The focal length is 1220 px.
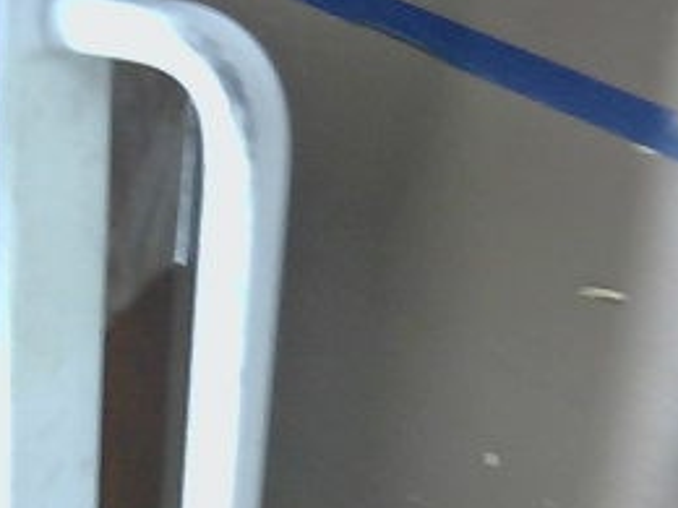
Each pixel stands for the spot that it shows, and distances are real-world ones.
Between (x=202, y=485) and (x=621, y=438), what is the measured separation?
0.15 meters

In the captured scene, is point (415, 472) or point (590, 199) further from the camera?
point (415, 472)

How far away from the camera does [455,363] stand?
308 mm

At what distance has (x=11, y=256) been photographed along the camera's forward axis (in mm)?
159

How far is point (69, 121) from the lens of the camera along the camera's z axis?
16.3cm

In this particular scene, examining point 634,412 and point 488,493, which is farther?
point 488,493

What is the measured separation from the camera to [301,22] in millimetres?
309

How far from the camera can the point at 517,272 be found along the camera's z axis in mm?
295

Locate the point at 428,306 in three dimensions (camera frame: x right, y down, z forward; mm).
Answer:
(23, 13, 308)

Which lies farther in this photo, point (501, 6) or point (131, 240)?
point (501, 6)

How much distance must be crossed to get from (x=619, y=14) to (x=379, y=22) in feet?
0.19

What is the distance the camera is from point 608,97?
0.906 feet

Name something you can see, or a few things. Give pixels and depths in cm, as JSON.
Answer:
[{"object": "white handle", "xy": [238, 488], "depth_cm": 16.4}]

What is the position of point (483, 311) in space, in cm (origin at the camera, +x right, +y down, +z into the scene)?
(3.5, 1.4, 30.2)

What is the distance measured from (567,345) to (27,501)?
0.16 m

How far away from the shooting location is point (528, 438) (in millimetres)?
303

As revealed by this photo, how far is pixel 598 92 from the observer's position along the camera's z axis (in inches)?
10.90
